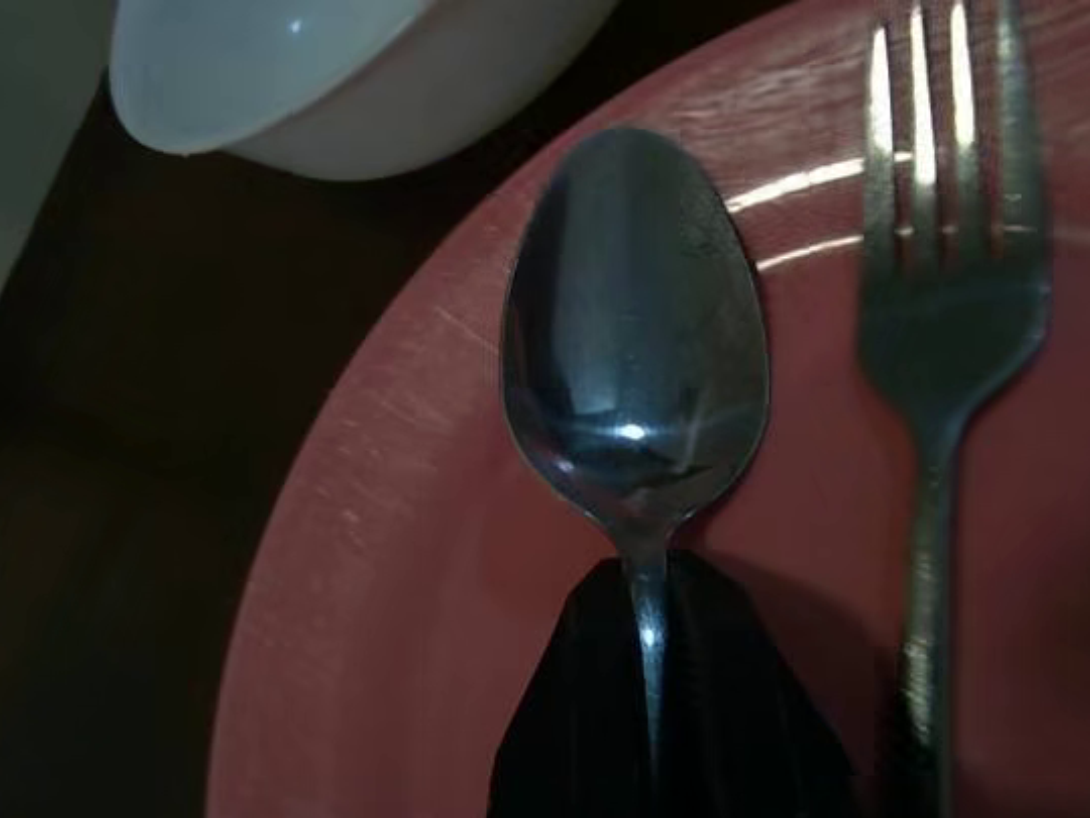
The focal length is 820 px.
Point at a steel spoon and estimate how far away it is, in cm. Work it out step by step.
Pixel: (632, 344)
Edge pixels: (525, 457), (751, 457)
Apparent size = 751 − 525 = 226 px
True size ≈ 3.1 cm
Depth = focal length × true size ÷ apparent size = 820 × 3.1 ÷ 226 = 11.2 cm
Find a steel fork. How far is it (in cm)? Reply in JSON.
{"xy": [951, 281], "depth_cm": 9.5}
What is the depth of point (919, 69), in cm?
10.1
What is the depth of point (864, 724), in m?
0.09
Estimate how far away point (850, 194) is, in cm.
10.7
